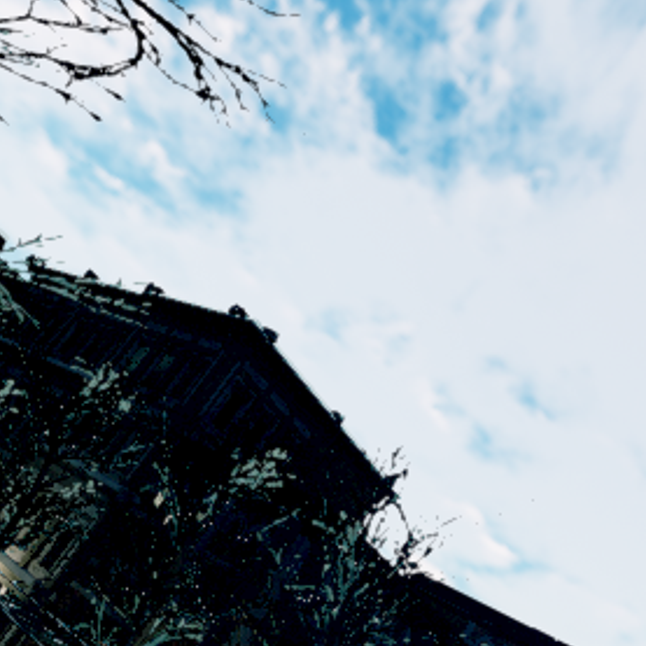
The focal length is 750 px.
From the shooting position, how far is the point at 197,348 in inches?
1046

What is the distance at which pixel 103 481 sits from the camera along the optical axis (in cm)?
2387

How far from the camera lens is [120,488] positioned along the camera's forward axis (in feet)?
76.5

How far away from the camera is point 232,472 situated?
17.2m

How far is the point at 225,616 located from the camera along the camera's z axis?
17.7 meters

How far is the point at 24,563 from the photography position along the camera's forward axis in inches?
923

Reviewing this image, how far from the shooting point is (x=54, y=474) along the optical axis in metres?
25.7

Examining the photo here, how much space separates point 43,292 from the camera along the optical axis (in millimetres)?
35388

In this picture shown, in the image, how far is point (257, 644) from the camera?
58.3ft
